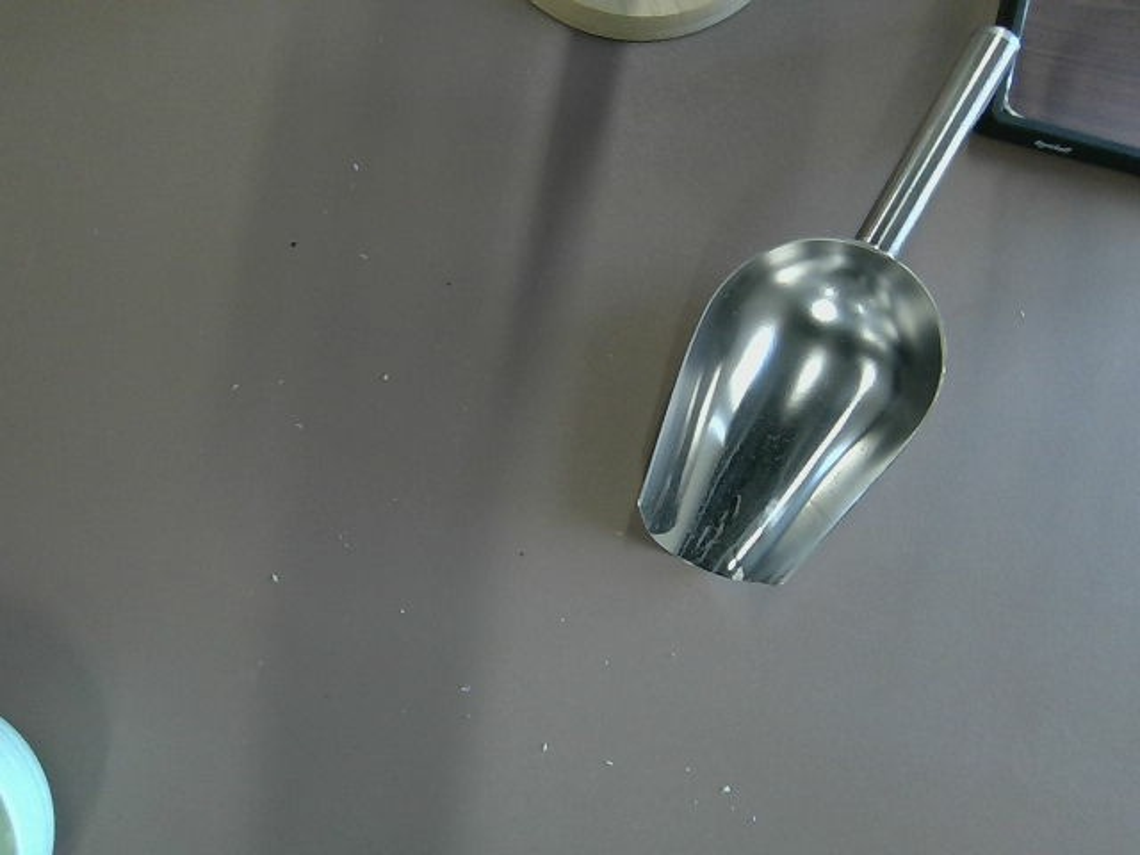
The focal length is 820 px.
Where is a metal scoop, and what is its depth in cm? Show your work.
Pixel: (793, 419)
Edge pixels: (774, 248), (944, 362)
Size in the image = sqrt((944 - 774)^2 + (362 - 248)^2) = 205 px
Physical size: about 7.9 cm
Distance = focal length * physical size / size in the image = 820 * 7.9 / 205 = 31.6 cm
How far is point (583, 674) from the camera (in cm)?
35.8
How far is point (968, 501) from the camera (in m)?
0.361
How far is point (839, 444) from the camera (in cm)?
33.7
